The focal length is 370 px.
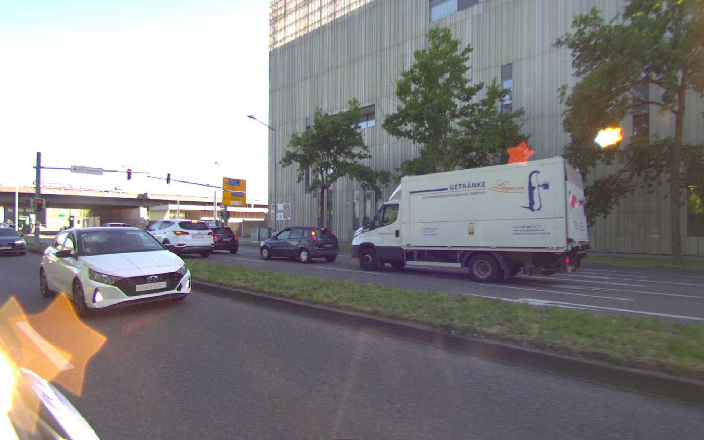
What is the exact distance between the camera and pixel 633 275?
1246 cm

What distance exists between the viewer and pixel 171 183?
103 ft

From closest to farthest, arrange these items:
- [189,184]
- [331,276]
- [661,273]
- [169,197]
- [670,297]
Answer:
1. [670,297]
2. [331,276]
3. [661,273]
4. [189,184]
5. [169,197]

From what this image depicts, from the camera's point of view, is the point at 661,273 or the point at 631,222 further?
the point at 631,222

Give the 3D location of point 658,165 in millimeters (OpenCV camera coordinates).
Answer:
(15132, -2512, 17753)

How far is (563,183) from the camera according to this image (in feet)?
26.7

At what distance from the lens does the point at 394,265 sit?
43.1 feet

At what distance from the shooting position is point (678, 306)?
21.0 feet

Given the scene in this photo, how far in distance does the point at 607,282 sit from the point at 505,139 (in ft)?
33.0

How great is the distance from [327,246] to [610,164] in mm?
11875

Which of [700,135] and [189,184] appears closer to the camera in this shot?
[700,135]

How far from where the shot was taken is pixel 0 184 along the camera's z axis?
53.1 meters

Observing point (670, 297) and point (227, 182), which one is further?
point (227, 182)

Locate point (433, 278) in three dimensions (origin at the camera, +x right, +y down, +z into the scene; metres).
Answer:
(2.49, 1.64, 10.39)

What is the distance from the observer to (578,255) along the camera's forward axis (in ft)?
30.4

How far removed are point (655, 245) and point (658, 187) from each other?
307cm

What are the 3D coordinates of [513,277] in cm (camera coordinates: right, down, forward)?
(476, 163, 1044)

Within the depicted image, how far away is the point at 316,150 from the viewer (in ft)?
82.8

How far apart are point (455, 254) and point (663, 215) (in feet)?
55.9

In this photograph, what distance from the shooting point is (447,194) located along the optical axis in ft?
32.6

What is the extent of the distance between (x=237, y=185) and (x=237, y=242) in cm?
1729

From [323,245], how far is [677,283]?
35.4 ft

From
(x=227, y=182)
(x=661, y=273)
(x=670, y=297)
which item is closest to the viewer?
(x=670, y=297)
